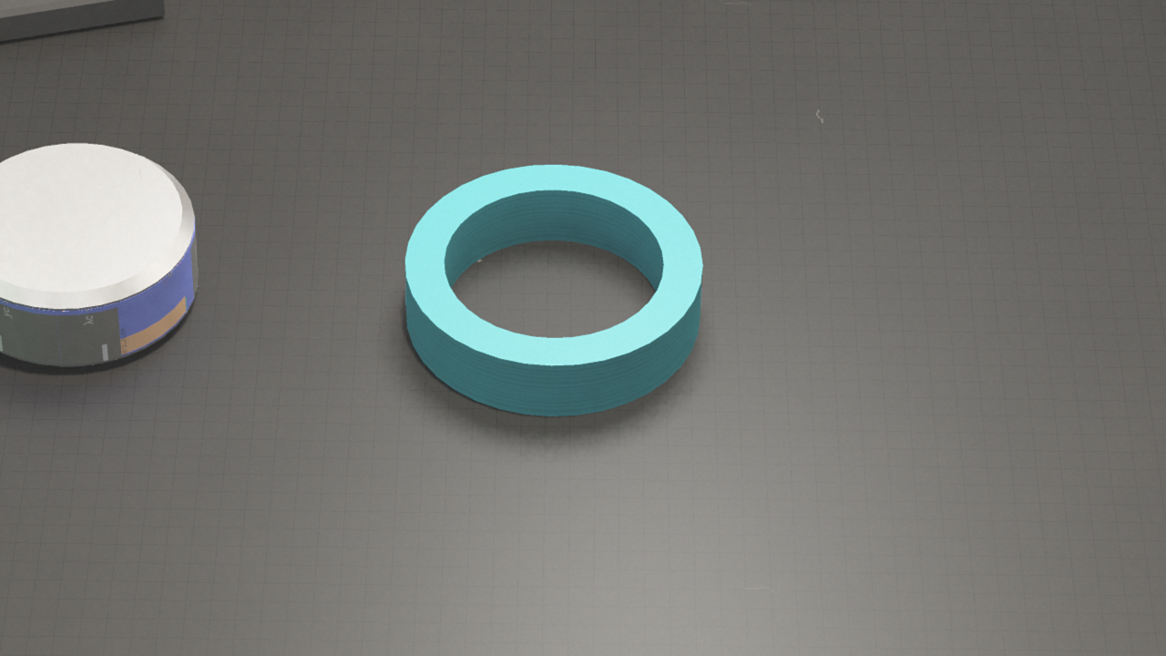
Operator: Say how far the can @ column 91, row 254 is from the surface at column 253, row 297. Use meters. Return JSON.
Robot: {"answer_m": 0.07}
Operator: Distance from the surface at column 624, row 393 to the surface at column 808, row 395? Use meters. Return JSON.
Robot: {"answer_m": 0.06}
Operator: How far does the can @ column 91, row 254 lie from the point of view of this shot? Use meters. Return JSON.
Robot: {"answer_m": 1.43}
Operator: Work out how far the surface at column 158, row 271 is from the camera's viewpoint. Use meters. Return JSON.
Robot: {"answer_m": 1.43}
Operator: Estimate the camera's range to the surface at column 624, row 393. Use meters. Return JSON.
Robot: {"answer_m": 1.43}
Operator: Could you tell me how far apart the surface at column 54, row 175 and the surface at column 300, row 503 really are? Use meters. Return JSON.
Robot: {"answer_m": 0.16}
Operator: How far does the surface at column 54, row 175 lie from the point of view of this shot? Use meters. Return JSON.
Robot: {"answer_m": 1.46}
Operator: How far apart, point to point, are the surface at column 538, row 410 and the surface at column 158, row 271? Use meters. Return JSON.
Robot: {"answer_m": 0.14}
